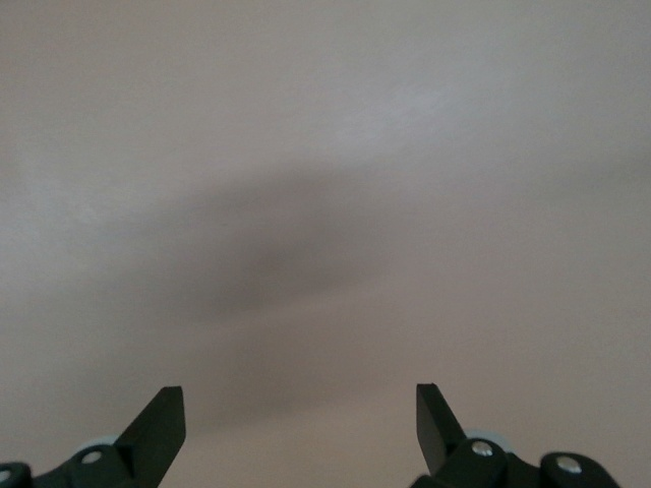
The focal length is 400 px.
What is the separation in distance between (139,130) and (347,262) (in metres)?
0.28

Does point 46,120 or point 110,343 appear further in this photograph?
point 110,343

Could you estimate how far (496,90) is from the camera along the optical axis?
41.7 cm

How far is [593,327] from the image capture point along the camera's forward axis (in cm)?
47.2

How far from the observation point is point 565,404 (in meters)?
0.50

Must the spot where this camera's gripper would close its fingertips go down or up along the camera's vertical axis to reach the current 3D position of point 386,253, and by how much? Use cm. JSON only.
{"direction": "up", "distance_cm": 5.0}

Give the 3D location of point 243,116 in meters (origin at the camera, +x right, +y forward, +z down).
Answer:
(-0.093, 0.431, -0.142)

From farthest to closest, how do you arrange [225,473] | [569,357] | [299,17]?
[225,473], [569,357], [299,17]

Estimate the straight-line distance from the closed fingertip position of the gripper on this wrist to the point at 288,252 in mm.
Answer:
308

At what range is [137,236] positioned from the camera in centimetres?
46.6

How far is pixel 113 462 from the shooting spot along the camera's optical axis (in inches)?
3.96

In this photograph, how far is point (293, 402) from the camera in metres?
0.51

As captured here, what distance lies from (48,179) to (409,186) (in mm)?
418

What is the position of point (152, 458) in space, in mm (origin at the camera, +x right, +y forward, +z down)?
(-55, 121, 66)

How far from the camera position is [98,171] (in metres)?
0.45

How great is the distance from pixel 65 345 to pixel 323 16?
0.50 meters

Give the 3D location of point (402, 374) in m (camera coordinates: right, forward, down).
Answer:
(0.093, 0.495, 0.163)

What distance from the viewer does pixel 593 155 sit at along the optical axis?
428mm

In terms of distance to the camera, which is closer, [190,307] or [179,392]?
[179,392]

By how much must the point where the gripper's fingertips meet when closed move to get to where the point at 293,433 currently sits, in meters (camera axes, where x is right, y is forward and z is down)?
(-0.035, 0.355, 0.190)

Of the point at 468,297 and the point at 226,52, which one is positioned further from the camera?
the point at 468,297

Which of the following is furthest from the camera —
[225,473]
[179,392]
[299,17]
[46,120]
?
[225,473]

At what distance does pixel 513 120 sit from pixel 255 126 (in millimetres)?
280

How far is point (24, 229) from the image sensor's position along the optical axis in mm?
469

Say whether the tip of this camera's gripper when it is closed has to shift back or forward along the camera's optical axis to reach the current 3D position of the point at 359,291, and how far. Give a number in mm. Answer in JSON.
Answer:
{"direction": "forward", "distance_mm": 309}

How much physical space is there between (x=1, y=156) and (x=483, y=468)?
0.57 metres

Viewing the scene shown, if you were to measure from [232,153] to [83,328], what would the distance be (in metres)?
0.30
